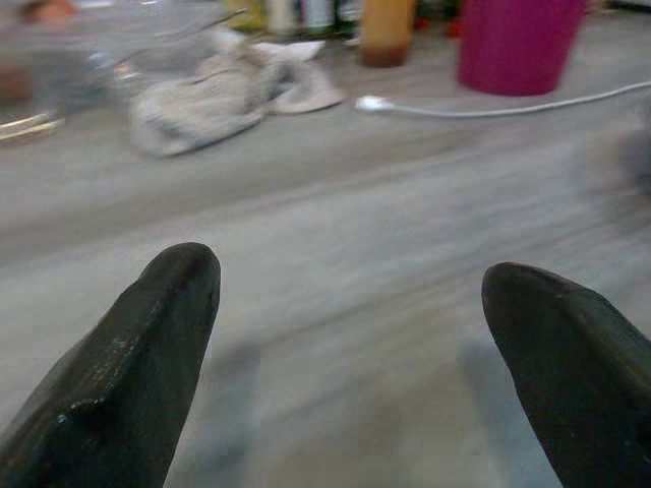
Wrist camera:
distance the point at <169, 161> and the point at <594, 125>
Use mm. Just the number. 277
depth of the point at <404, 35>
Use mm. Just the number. 393
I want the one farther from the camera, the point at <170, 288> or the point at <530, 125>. point at <530, 125>
